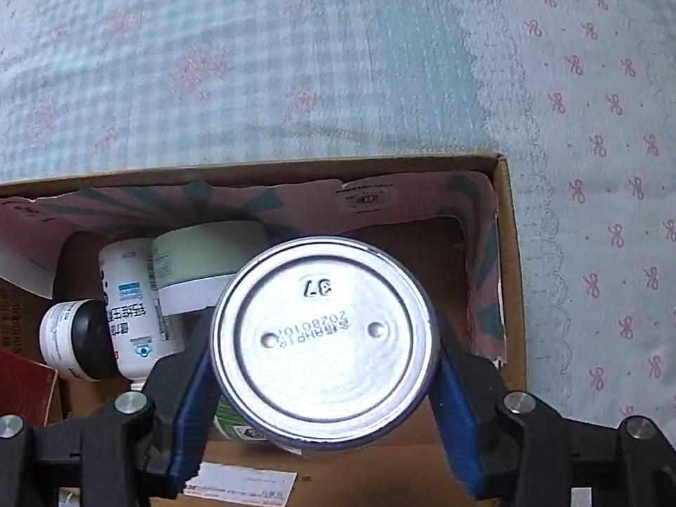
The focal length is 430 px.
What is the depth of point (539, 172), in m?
0.245
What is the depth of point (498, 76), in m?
0.260
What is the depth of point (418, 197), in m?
0.206
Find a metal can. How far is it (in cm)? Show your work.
Location: (322, 333)
Edge pixels: (210, 343), (438, 343)
Apparent size = 438 - 210 = 228 px
True size ≈ 5.0 cm
Distance = focal length * true size / apparent size = 430 * 5.0 / 228 = 9.4 cm
